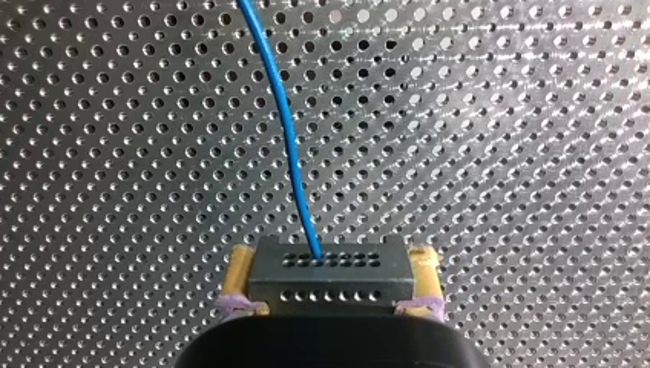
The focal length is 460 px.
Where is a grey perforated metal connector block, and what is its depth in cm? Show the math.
Pixel: (354, 281)
Opposite edges: (250, 275), (413, 275)
Apparent size = 413 - 250 = 163 px
Physical size ≈ 3.9 cm
Depth = focal length · physical size / apparent size = 460 · 3.9 / 163 = 11.0 cm
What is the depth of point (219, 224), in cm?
40.2
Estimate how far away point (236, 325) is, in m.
0.083
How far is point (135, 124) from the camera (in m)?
0.372
